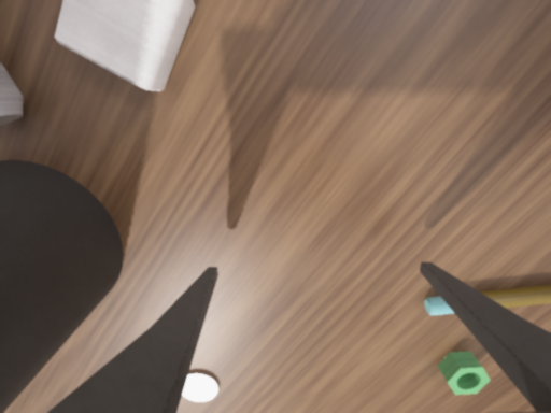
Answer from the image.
(1) Judging by depth only, is point column 32, row 103 nearer to the viewer than the coin seen at column 200, row 386?
Solution: Yep.
(2) Estimate the camera's range to the nut seen at column 461, row 366. I need it in cm. Roughly is fine.
Solution: 15
(3) What depth does the camera see point column 425, row 46 at? I need it in cm. Roughly is fine.
Solution: 10
